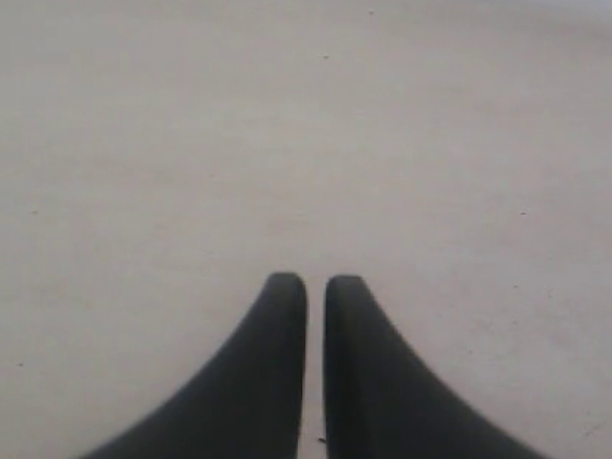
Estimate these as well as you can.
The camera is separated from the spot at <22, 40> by 54.1 centimetres.
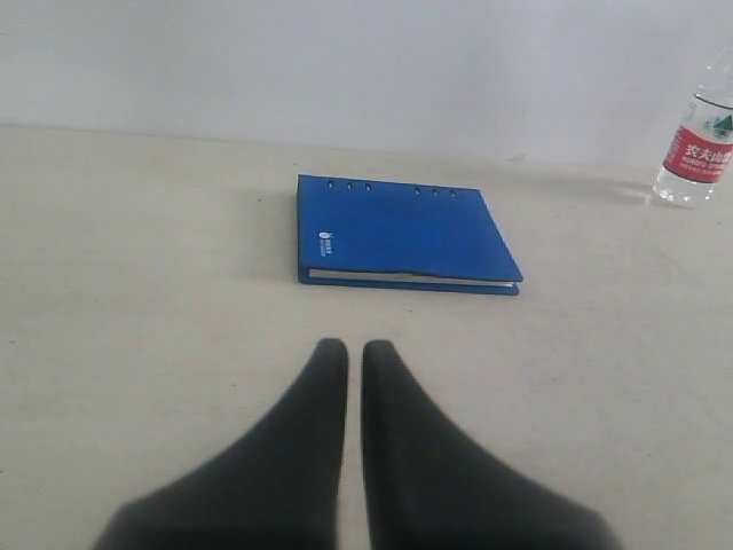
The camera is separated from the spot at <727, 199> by 74.7 centimetres.
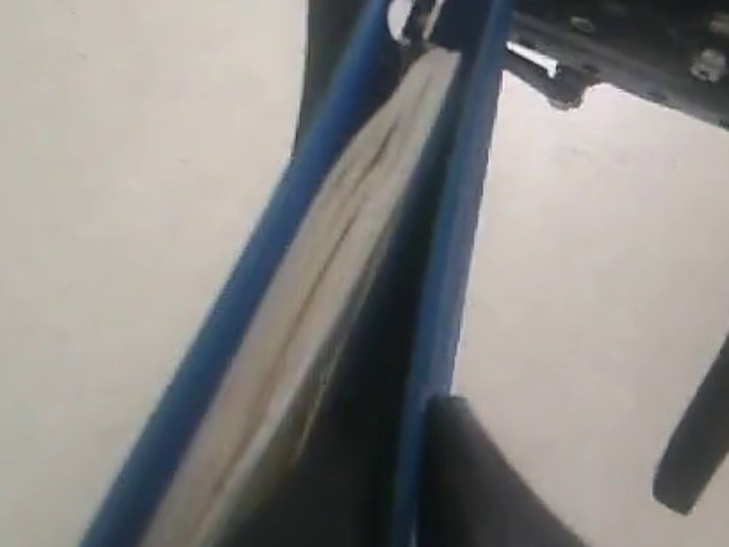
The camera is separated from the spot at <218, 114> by 38.0 centimetres.
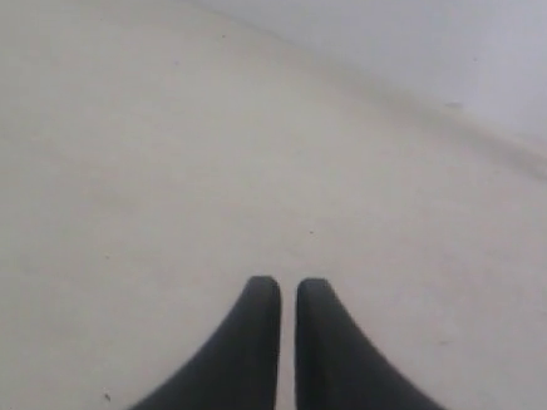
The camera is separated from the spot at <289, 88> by 61.1 centimetres.
